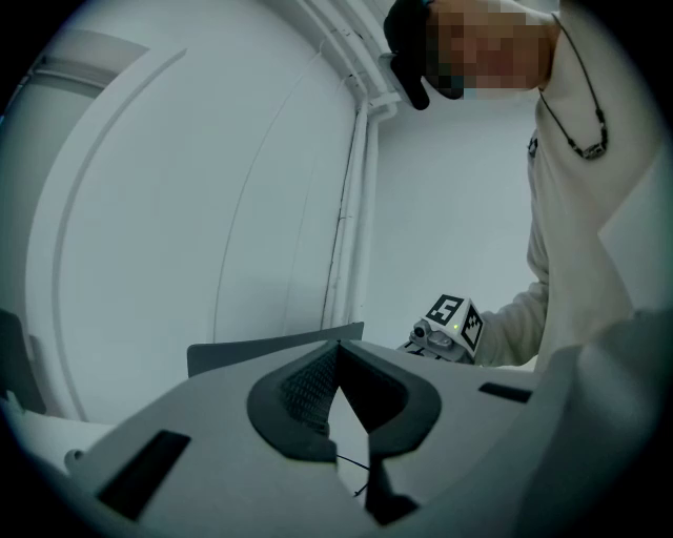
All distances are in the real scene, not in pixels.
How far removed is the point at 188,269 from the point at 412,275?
0.959m

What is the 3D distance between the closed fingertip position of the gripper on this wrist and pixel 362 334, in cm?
89.4

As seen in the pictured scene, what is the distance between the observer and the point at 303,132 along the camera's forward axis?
0.616m

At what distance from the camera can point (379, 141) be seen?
1.110 meters

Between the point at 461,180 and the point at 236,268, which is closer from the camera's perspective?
the point at 236,268

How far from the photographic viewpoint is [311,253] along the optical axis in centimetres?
71.4

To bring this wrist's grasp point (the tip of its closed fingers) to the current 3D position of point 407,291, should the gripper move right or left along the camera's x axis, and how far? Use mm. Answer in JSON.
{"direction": "right", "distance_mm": 386}

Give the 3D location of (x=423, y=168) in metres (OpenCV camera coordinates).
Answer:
(0.580, -0.659, 0.887)

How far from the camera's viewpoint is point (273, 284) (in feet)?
1.846

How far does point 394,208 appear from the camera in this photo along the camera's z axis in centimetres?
95.0

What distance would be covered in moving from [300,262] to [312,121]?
74.6 cm

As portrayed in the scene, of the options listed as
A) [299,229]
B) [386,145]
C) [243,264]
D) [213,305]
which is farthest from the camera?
[386,145]

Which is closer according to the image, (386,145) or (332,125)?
(332,125)

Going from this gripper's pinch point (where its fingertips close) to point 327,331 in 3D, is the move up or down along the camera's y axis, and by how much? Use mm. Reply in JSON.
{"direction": "down", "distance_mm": 214}

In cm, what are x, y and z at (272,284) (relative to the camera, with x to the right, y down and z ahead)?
(-23.4, 6.5, 55.8)

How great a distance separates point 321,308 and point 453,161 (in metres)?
1.229

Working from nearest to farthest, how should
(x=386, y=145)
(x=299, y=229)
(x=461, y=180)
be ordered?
(x=299, y=229) < (x=461, y=180) < (x=386, y=145)

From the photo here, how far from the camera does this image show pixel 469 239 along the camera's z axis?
69.7 cm

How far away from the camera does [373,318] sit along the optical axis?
35.35 inches

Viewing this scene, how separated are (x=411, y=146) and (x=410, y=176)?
293mm

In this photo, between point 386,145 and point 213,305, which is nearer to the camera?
point 213,305

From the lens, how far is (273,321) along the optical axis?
562 millimetres

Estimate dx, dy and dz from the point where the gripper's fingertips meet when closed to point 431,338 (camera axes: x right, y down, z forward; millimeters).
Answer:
(132, 53, 91)

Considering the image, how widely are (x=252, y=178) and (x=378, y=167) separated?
963 millimetres

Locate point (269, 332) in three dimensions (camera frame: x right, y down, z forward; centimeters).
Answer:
(-25.1, 24.8, 54.5)

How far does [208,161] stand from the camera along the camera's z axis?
33.9 cm

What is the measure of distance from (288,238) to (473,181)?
1.090 metres
